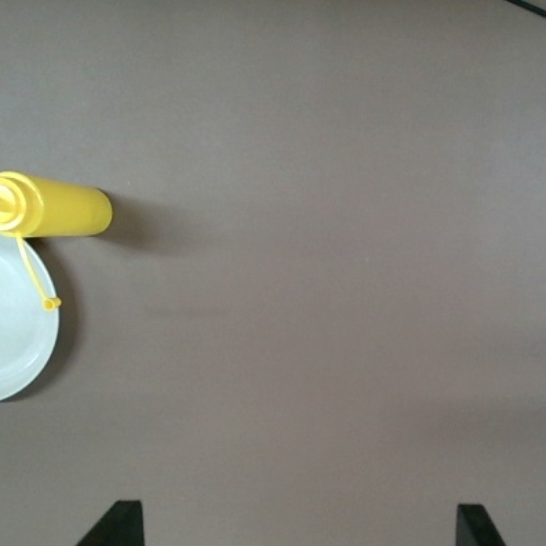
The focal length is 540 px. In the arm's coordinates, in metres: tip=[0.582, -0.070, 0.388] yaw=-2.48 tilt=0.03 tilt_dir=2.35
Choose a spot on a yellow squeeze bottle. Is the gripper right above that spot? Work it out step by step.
Yellow squeeze bottle: at (22, 206)
Spot straight below the gripper: (324, 323)
Gap right in the picture ≈ -0.211 m
Gap up in the picture ≈ 0.111 m
Picture right, in the arm's axes = (cos(yaw), sin(yaw)) = (cos(-2.48), sin(-2.48)) = (-0.789, -0.614)
Picture up, in the arm's axes = (-sin(yaw), cos(yaw)) = (0.614, -0.789)
Move = gap right × picture right + gap up × picture up = -0.211 × (-0.789, -0.614) + 0.111 × (0.614, -0.789) = (0.235, 0.042) m
Goal = tip + move = (0.582, -0.070) + (0.235, 0.042) = (0.817, -0.028) m
Distance to move = √(0.235² + 0.042²) = 0.239 m
Lined up (within 0.02 m)? 0.239 ≥ 0.02, so no
